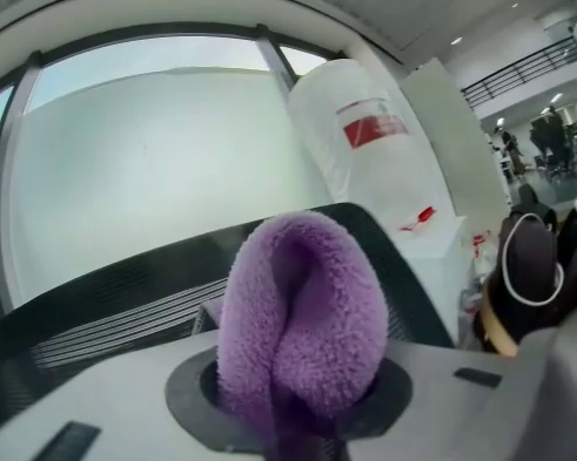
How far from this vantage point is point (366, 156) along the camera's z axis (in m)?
0.36

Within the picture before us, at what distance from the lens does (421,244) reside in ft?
1.00

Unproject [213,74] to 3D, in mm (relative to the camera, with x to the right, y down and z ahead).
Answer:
(-440, -933, 801)

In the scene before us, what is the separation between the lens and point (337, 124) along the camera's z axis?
0.38 metres

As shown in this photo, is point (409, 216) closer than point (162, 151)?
Yes

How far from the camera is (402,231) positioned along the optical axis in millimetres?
373

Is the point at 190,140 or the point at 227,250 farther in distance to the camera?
the point at 190,140

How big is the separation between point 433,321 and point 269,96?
1.27 metres

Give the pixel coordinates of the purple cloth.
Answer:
(299, 313)

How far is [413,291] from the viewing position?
0.481 ft

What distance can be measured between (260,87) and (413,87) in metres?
1.27

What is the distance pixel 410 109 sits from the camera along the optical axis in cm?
115.5

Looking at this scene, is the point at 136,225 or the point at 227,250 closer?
the point at 227,250

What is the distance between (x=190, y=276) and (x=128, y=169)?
793 mm

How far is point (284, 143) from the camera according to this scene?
0.93 metres

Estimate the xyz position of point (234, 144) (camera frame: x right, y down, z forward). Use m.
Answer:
(-0.263, -0.423, 0.799)

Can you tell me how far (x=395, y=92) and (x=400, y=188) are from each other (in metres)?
1.56

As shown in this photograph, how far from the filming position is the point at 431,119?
106.3 centimetres
